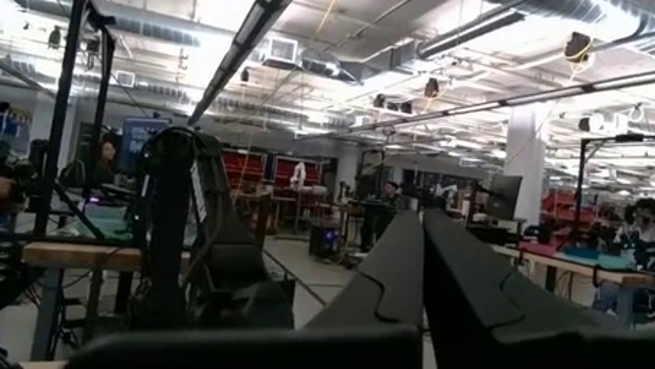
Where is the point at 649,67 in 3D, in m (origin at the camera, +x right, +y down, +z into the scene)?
(3.058, -1.107, 4.128)

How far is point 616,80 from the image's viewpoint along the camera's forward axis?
4.125 m

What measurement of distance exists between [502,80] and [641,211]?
92.45 inches

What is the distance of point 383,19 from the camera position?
4455 mm

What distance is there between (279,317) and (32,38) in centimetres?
597.7

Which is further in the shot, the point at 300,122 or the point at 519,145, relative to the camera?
the point at 300,122

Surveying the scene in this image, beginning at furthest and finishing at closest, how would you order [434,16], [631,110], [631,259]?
[631,110] > [434,16] > [631,259]

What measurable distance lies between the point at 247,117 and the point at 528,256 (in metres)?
3.543

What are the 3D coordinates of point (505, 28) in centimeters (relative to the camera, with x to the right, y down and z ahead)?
(146.9, -129.0, 370.5)

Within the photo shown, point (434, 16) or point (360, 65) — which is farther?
point (360, 65)

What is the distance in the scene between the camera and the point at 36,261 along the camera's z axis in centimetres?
185.9

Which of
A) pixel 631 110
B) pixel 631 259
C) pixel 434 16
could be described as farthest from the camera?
pixel 631 110

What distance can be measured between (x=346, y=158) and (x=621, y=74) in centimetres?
313.6

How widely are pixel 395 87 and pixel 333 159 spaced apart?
3.811 feet

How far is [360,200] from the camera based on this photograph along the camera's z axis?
18.265 feet

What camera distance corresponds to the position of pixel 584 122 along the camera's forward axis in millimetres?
4888

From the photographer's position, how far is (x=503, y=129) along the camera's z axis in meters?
5.529

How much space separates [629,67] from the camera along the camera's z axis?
13.825 ft

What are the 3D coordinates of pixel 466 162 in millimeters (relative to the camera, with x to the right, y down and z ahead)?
(1692, -263, 5589)

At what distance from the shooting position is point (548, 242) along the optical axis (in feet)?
12.454

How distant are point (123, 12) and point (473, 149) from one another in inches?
160.86

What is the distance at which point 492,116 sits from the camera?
5.470 m

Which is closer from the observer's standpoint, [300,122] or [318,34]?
[318,34]
